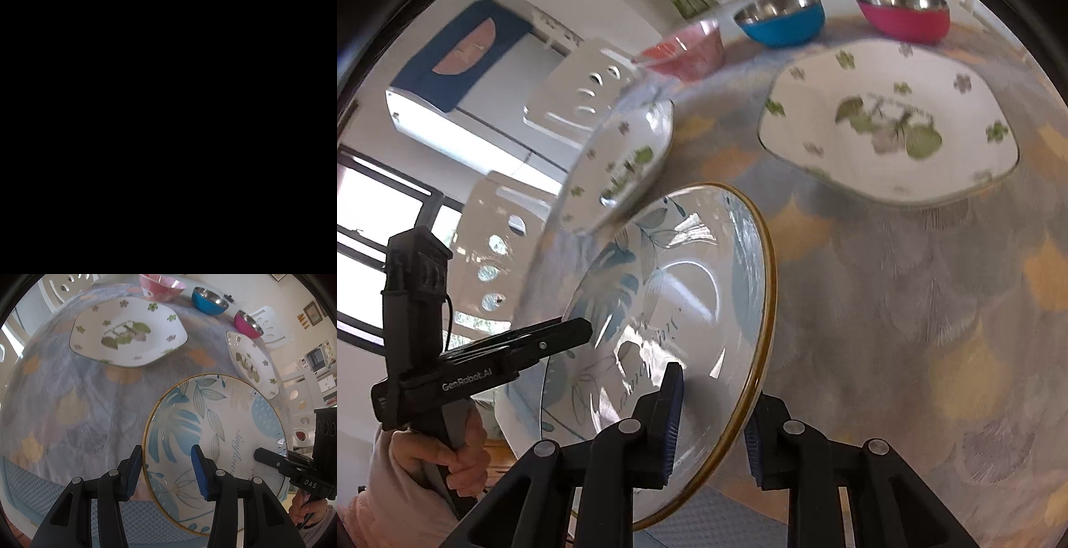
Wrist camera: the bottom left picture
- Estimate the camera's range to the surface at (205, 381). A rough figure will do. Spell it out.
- one hundred forty-seven millimetres
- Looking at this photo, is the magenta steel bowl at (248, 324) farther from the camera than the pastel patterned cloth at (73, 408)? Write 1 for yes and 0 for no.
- 1
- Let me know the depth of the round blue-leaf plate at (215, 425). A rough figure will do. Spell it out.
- one hundred forty-four millimetres
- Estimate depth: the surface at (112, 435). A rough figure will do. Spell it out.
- one hundred forty-one millimetres
